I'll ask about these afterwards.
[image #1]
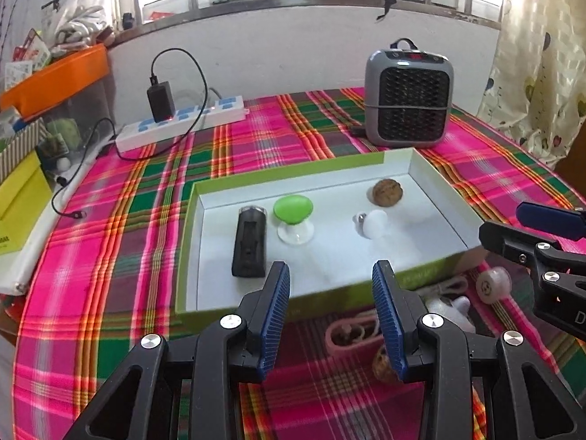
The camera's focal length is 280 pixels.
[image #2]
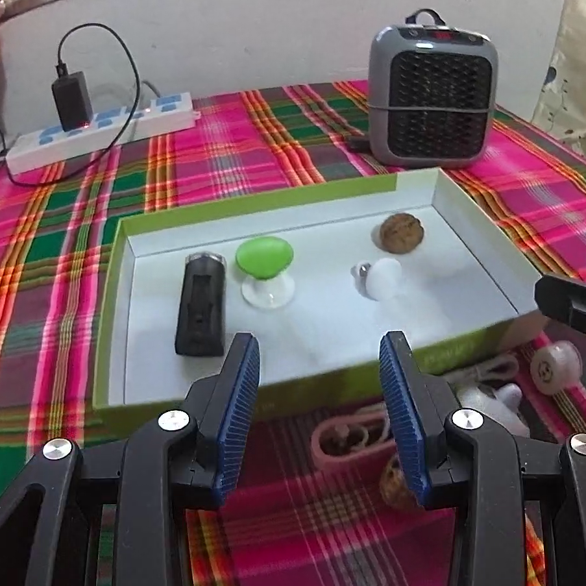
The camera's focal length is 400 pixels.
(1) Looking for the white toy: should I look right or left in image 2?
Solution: right
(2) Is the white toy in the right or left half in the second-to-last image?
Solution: right
